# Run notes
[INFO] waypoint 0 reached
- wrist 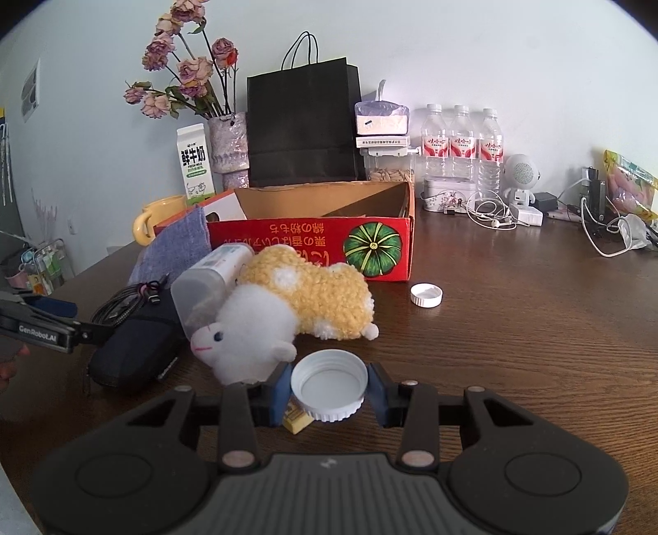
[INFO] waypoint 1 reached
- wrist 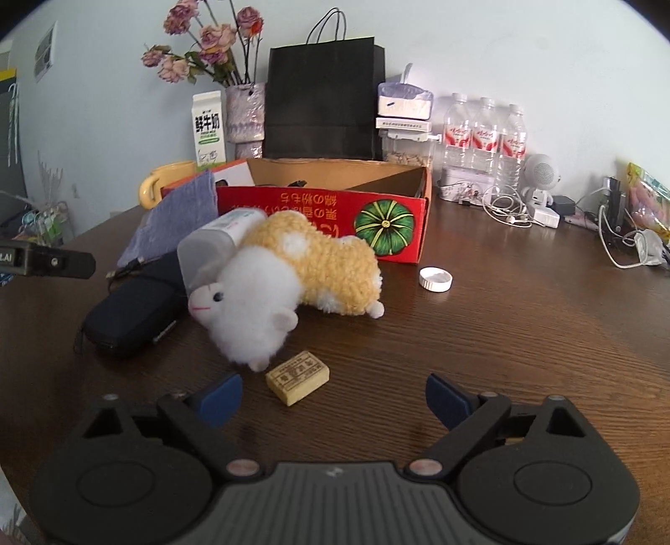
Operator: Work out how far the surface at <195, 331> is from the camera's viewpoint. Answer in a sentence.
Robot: I'd estimate 22.0 centimetres.
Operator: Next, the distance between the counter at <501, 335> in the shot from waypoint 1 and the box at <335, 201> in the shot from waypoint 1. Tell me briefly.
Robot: Somewhere around 19.5 centimetres.
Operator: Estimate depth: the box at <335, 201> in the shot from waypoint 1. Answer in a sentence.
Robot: That's 29.3 centimetres.
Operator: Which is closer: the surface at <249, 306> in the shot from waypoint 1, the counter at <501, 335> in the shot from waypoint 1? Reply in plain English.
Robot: The surface at <249, 306> in the shot from waypoint 1, I think.
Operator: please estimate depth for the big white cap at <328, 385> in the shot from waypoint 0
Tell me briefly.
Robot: Roughly 13.8 centimetres.
